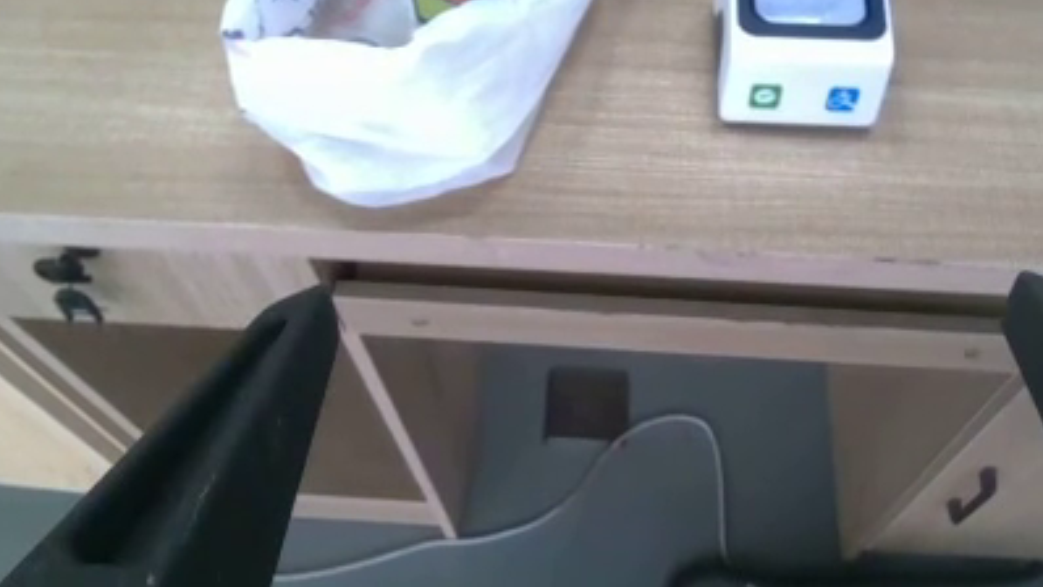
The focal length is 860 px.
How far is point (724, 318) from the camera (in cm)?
56.6
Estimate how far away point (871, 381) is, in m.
1.014
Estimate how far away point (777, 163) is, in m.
0.513
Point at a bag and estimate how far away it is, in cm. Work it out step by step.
Position in the image: (397, 98)
Edges: (224, 32), (572, 32)
Apparent size = 572 − 224 = 348 px
Real size ≈ 19.1 cm
Depth = focal length × real size ÷ apparent size = 860 × 19.1 ÷ 348 = 47.2 cm
